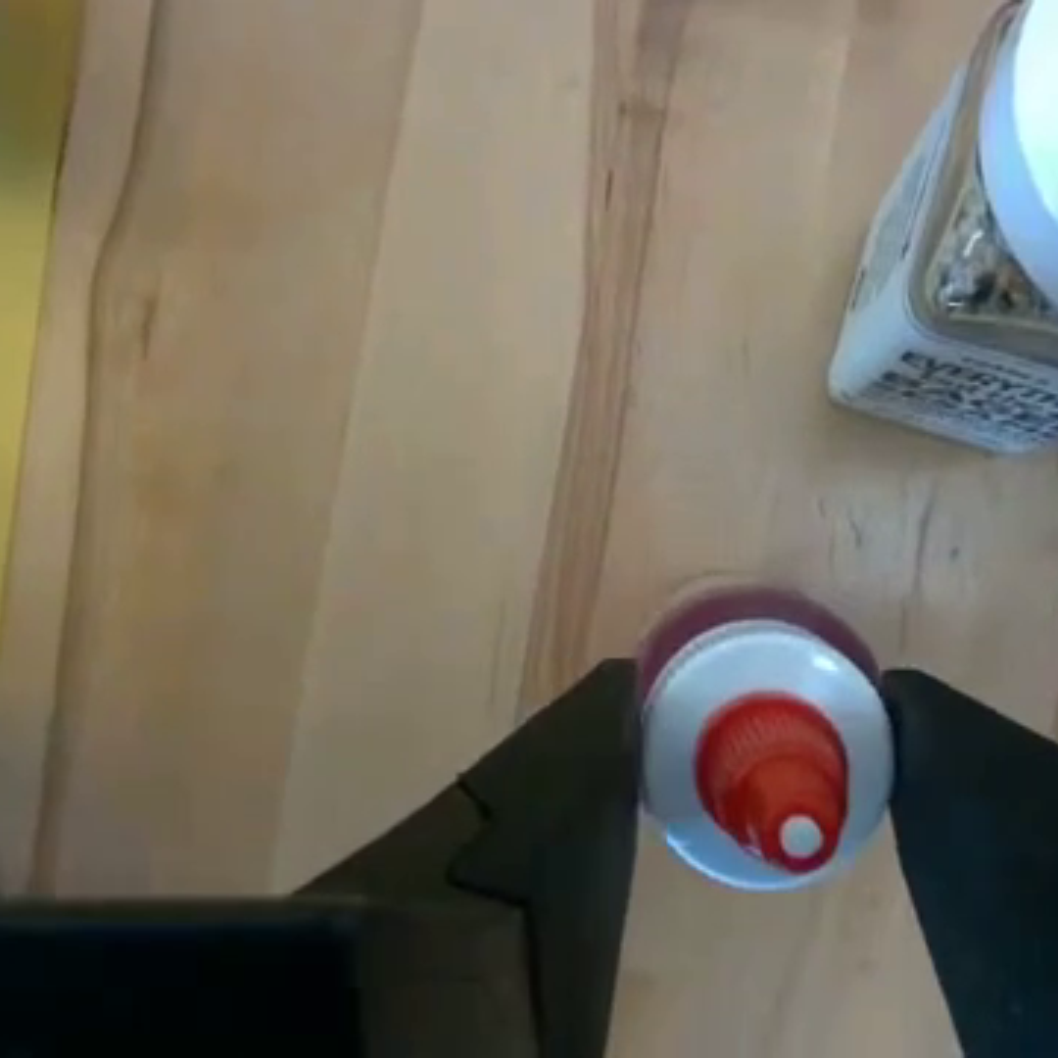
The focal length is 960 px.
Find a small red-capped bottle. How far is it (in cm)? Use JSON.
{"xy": [768, 759], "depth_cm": 9.0}
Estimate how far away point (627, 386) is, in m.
0.195
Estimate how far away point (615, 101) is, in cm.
19.5
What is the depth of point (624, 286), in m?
0.195
